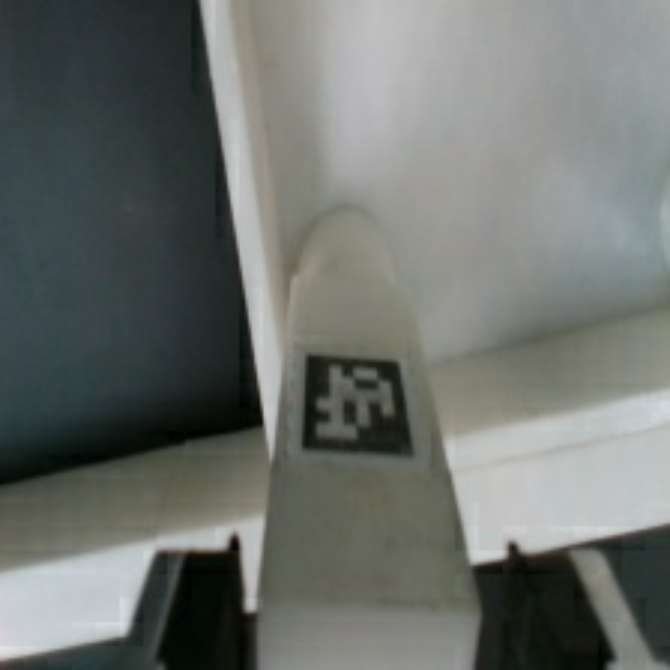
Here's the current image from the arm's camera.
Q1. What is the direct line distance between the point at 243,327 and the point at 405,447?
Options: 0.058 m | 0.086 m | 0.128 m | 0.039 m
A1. 0.086 m

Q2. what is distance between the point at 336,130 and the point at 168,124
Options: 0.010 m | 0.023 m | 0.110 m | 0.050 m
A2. 0.050 m

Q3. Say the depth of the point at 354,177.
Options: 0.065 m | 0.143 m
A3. 0.143 m

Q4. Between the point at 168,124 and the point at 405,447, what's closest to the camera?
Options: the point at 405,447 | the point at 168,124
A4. the point at 405,447

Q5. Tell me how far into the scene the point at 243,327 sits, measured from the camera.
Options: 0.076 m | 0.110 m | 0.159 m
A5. 0.159 m

